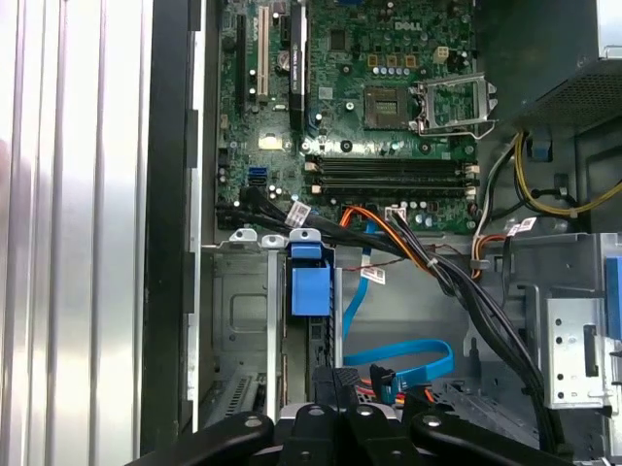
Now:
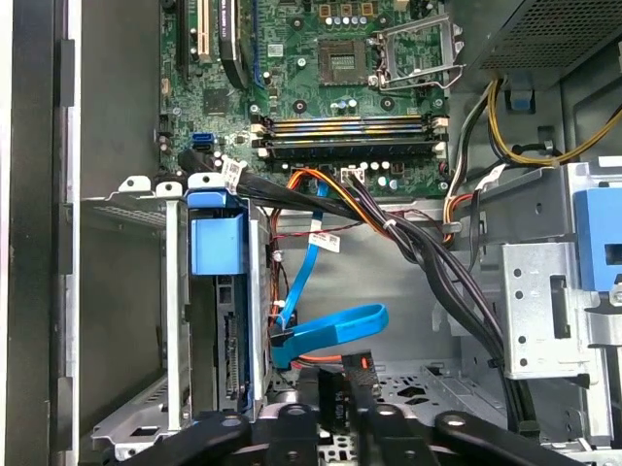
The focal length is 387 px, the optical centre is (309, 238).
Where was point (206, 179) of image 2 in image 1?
[305, 234]
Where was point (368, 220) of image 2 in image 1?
[414, 259]
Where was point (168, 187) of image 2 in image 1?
[272, 239]
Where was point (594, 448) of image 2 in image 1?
[613, 465]
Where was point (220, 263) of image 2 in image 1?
[315, 306]
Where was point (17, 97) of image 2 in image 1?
[152, 160]
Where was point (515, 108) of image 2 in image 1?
[535, 156]
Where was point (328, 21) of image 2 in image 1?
[376, 71]
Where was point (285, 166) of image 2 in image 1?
[333, 201]
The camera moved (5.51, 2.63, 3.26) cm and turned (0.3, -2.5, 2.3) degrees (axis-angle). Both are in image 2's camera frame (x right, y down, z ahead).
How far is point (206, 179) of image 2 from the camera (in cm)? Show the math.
In image 1: (305, 234)
Lens distortion: small
Without the rotation = (305, 234) rotated by (-0.3, 2.5, -2.3) degrees = (322, 236)
Shift in x = 322 - 206 = 116 px
Pixels from centre = 322 - 309 = 13 px
Depth = (focal length * move right - pixels from centre * move ahead) / shift = (387 * 5.51 - 13 * 3.26) / 116 = (2132.37 - 42.38) / 116 = 2089.99 / 116 = 18.0 cm
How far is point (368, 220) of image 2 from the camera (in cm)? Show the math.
In image 1: (414, 259)
Lens distortion: small
Without the rotation = (414, 259) rotated by (-0.3, 2.5, -2.3) degrees = (433, 257)
Shift in x = 433 - 368 = 65 px
Pixels from centre = 433 - 309 = 124 px
Depth = (focal length * move right - pixels from centre * move ahead) / shift = (387 * 5.51 - 124 * 3.26) / 65 = (2132.37 - 404.24) / 65 = 1728.13 / 65 = 26.6 cm
